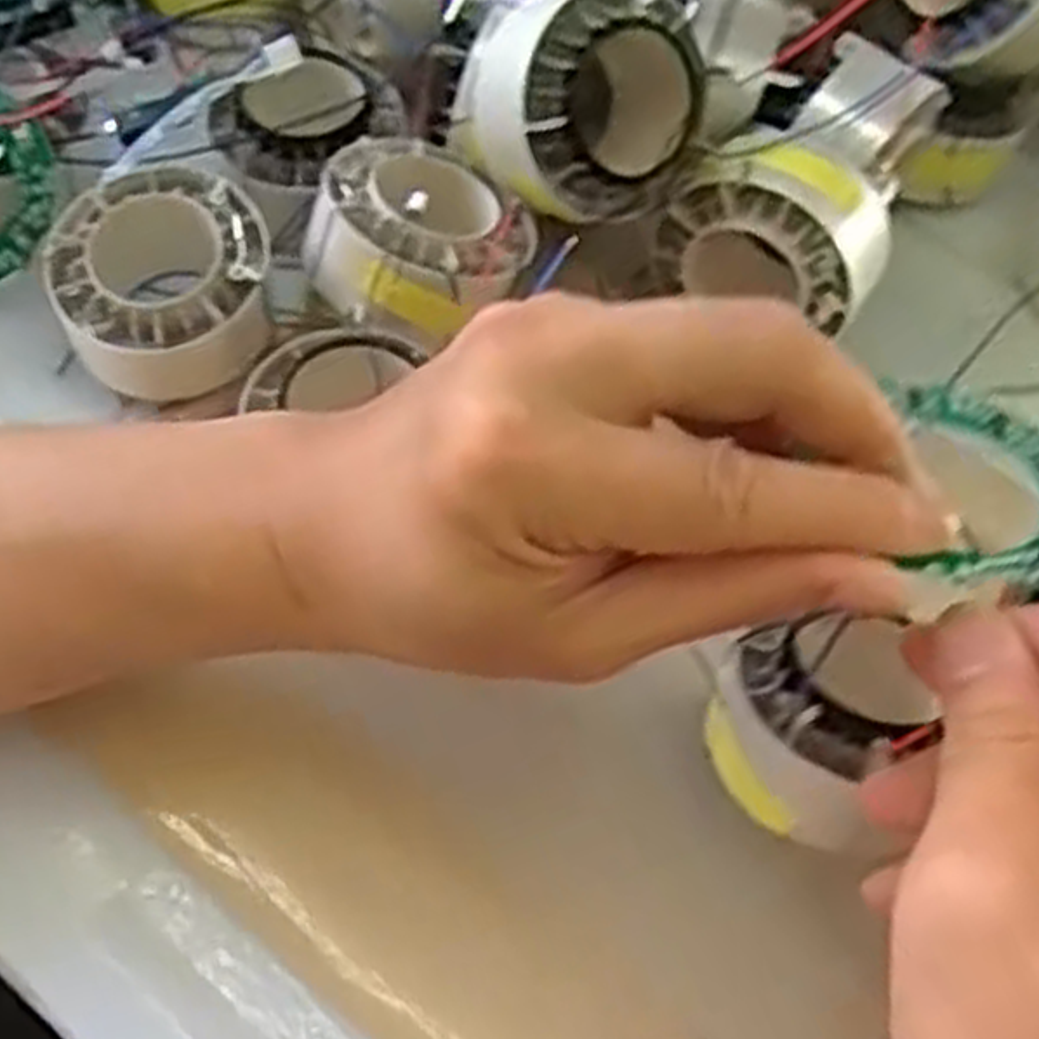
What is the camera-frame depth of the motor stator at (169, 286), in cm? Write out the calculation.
Edges: (159, 165), (159, 407)
True span across the view ~ 7.4 cm
Span in pixels = 407 - 165 = 242 px
Focal length ~ 1340 px
Depth = focal length * true span / span in pixels = 1340 * 7.4 / 242 = 41.0 cm
